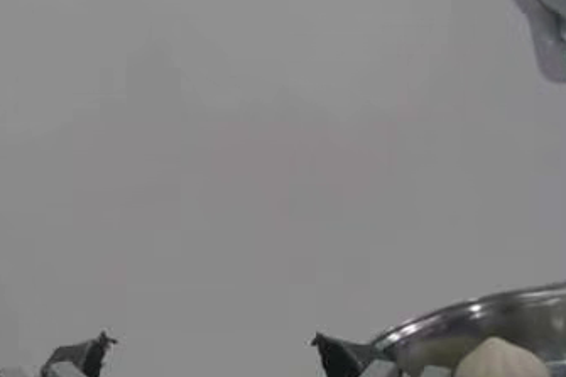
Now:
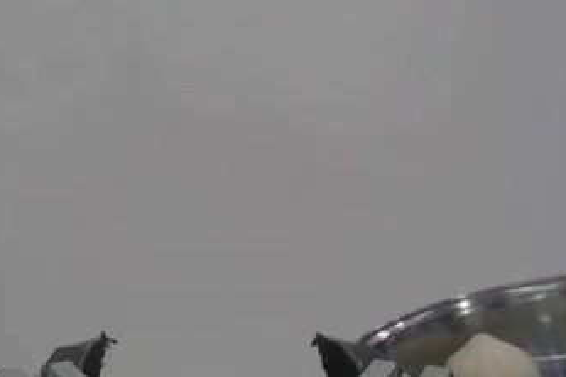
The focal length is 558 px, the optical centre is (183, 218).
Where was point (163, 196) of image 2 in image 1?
[177, 198]
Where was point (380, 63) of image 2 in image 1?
[395, 66]
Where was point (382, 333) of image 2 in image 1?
[393, 336]
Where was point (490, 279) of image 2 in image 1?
[503, 283]
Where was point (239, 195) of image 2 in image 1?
[252, 197]
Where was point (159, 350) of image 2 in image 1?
[172, 350]
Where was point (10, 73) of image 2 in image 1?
[28, 75]
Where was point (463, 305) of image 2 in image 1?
[475, 308]
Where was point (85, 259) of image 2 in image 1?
[99, 259]
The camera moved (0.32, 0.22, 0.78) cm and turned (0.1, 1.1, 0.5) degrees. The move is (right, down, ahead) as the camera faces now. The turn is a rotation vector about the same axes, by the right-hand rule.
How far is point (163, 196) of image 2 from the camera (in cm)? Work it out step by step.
In image 1: (177, 198)
Lens distortion: small
With the camera's turn undone = (177, 198) rotated by (-0.1, -1.1, -0.5) degrees = (166, 199)
Disparity in x = 166 - 163 = 3 px, too small to triangulate
Depth by eye ≈ 68.7 cm
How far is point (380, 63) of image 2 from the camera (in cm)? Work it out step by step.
In image 1: (395, 66)
Lens distortion: small
With the camera's turn undone = (395, 66) rotated by (-0.1, -1.1, -0.5) degrees = (381, 66)
Disparity in y = 66 - 63 = 3 px, too small to triangulate
Depth by eye ≈ 68.1 cm
